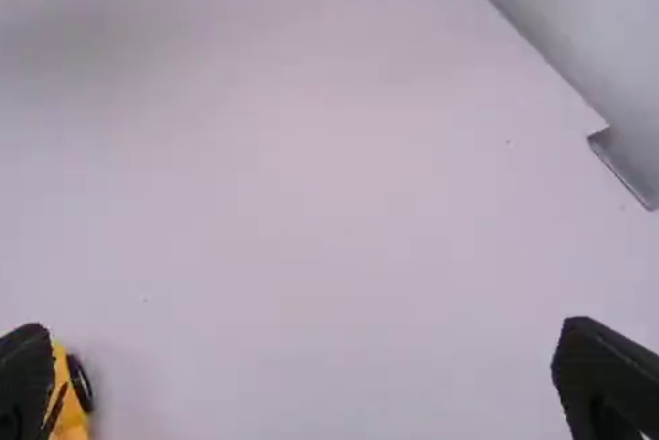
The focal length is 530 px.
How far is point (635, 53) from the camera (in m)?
0.381
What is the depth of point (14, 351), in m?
0.083
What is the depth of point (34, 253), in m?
0.281
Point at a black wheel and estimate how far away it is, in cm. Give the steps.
Pixel: (76, 367)
Endpoints: (70, 354), (91, 411)
Apparent span = √((91 − 70)² + (411 − 354)²) = 61 px
Physical span ≈ 2.7 cm
Distance from the camera = focal length × physical span / apparent span = 530 × 2.7 / 61 = 23.5 cm
